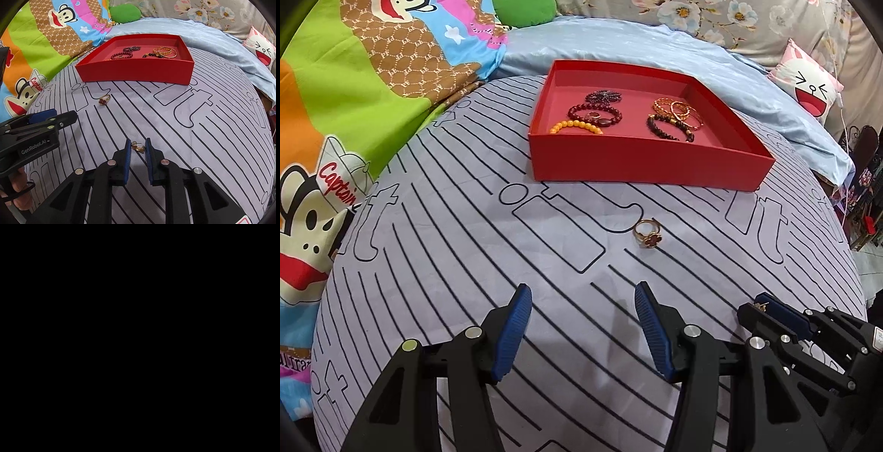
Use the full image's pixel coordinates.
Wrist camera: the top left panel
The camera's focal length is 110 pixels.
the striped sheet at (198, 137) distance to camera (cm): 12
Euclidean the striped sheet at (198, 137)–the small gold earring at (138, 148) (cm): 8
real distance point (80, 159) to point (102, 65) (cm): 17
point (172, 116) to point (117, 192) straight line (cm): 12
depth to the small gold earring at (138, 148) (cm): 13
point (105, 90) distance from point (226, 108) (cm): 23
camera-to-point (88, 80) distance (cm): 22
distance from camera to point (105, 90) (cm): 20
